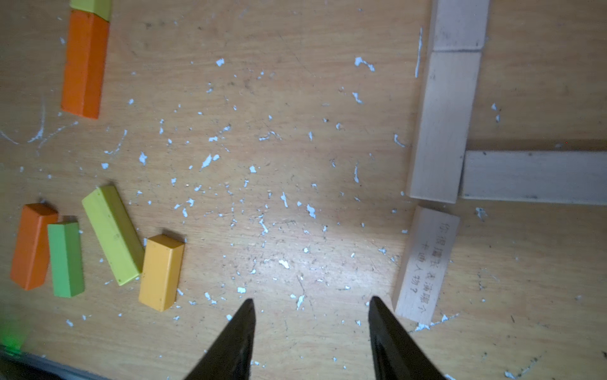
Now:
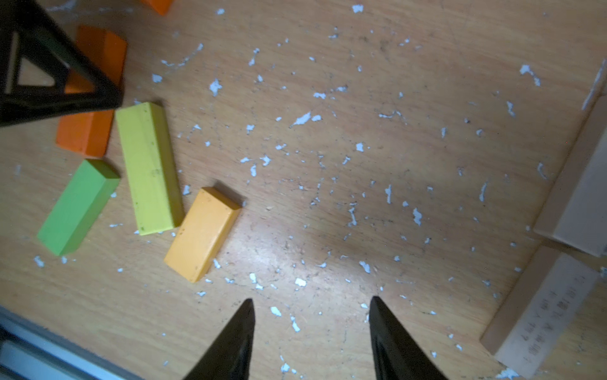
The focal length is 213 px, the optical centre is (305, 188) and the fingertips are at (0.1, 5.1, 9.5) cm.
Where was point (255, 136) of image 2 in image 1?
[179, 186]
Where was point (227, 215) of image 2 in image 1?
[169, 254]
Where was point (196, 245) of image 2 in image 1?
[156, 282]
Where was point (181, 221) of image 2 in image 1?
[142, 267]
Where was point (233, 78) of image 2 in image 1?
[152, 147]
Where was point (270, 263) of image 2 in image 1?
[216, 281]
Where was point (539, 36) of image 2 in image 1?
[361, 29]
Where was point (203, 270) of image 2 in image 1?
[168, 300]
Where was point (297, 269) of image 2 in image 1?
[236, 280]
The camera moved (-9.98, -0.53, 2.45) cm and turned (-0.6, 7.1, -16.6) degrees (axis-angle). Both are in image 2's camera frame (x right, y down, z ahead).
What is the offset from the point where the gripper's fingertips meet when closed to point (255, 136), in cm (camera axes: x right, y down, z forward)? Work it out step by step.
In image 1: (179, 186)
Lens distortion: small
Corrected for the turn = (179, 186) rotated by (0.6, -7.1, 16.6) degrees = (147, 140)
Shift in x = 147 - 255 = -108 px
Pixels from centre = 147 - 305 = -158 px
Depth = (focal length × move right - pixels from centre × move ahead) / shift = (213 × (-9.98) - (-158) × 2.45) / (-108) = (-2125.74 - (-387.1)) / (-108) = -1738.64 / (-108) = 16.1 cm
Right of the camera ≈ -3.8 cm
Down from the camera ≈ -3.7 cm
From the fingertips = (right, down, depth) - fingertips = (-3.8, -3.7, 16.1) - (0.1, 5.1, 9.5) = (-3.9, -8.8, 6.6) cm
Between the fingers? no
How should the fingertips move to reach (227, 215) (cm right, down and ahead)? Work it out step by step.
In image 1: (169, 254)
Lens distortion: small
Corrected for the turn = (169, 254) rotated by (0.6, -7.1, 16.6) degrees = (114, 208)
Shift in x = 114 - 227 = -113 px
Pixels from centre = 114 - 305 = -191 px
Depth = (focal length × move right - pixels from centre × move ahead) / shift = (213 × (-9.98) - (-191) × 2.45) / (-113) = (-2125.74 - (-467.95)) / (-113) = -1657.79 / (-113) = 14.7 cm
Right of the camera ≈ -5.4 cm
Down from the camera ≈ 1.7 cm
From the fingertips = (right, down, depth) - fingertips = (-5.4, 1.7, 14.7) - (0.1, 5.1, 9.5) = (-5.5, -3.4, 5.2) cm
Between the fingers? no
